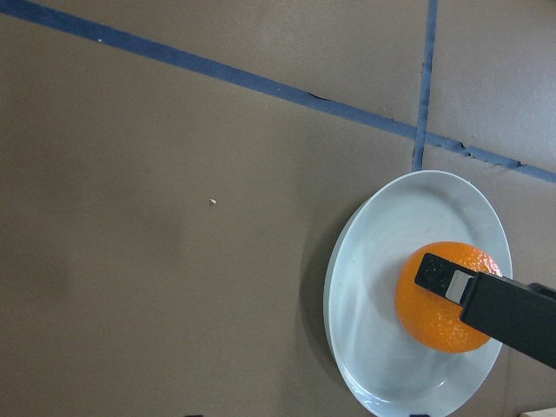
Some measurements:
Please tell me the depth of pixel x=449, y=204 as seen from the camera. Answer in centimeters. Use a full sentence.
From the viewpoint of this photo, pixel x=449, y=204 is 33.1 cm away.
How far into the scene is pixel x=440, y=82, counting from the camera? Answer in centimeters. Tell me briefly.
The z-distance from the camera to pixel x=440, y=82 is 33.4 cm.
Please tell me the depth of pixel x=504, y=208 as seen from the camera. Answer in centimeters. Tell me briefly.
The photo places pixel x=504, y=208 at a depth of 37.3 cm.
